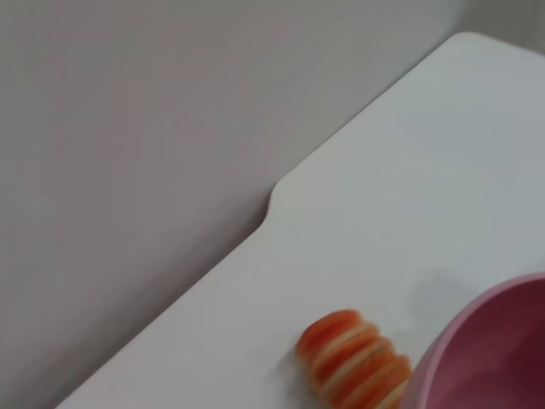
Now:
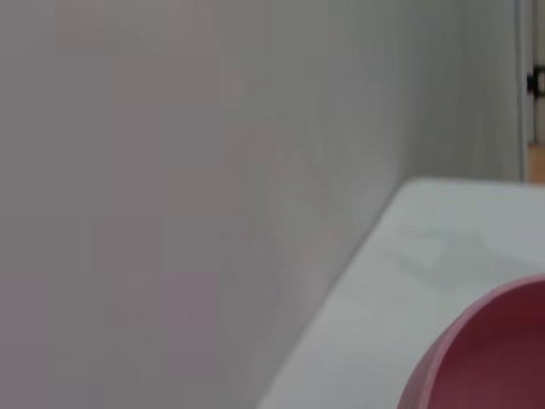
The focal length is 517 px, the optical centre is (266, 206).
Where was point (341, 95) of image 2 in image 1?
out of view
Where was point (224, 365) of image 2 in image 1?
[271, 130]
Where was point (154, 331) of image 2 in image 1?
[234, 69]
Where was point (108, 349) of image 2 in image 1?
[198, 67]
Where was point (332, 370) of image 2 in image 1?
[356, 169]
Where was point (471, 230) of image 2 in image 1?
[512, 87]
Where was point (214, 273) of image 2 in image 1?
[293, 37]
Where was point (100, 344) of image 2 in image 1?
[194, 58]
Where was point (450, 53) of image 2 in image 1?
out of view
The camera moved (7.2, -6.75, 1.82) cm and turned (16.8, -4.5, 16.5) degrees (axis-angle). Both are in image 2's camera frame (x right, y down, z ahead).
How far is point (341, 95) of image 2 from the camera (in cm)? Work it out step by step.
In image 1: out of view, so can't triangulate
Estimated depth ≈ 53.1 cm
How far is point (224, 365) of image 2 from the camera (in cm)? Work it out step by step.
In image 1: (271, 130)
Lens distortion: small
Without the rotation = (271, 130) rotated by (-16.8, 4.5, -16.5) degrees = (311, 276)
Parallax in y = 276 - 365 = -89 px
Pixels from centre = 276 - 206 = 70 px
Depth = (focal length * move down - pixels from centre * move ahead) / parallax = (517 * (-6.75) - 70 * 1.82) / (-89) = (-3489.75 - 127.4) / (-89) = -3617.15 / (-89) = 40.6 cm
